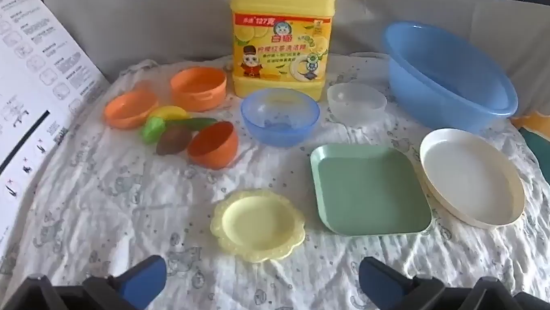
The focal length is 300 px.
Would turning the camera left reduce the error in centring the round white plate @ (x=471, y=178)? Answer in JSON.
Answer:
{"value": "no"}
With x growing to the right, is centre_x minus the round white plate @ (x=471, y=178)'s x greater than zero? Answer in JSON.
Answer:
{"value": "no"}
